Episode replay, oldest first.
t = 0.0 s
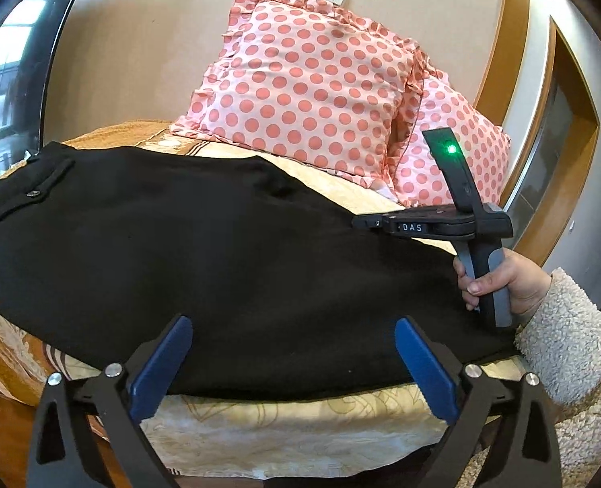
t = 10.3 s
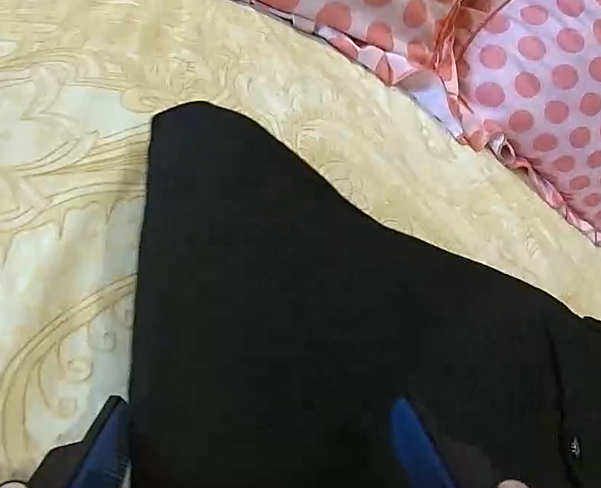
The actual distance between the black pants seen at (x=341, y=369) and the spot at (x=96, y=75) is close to 16.4 centimetres.
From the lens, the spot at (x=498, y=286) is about 23.3 centimetres away.
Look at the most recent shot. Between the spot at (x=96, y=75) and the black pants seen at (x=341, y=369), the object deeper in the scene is the spot at (x=96, y=75).
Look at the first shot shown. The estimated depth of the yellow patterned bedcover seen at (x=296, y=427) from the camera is 9.8 centimetres.
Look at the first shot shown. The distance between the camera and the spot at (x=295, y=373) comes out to 11.3 centimetres.
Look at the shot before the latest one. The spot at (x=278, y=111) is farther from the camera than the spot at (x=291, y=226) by 23.0 centimetres.
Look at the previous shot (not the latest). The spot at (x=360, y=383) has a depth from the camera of 12.1 centimetres.
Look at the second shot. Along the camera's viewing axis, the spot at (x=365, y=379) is 15.3 centimetres out.
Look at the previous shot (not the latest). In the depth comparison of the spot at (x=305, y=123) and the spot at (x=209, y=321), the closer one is the spot at (x=209, y=321).
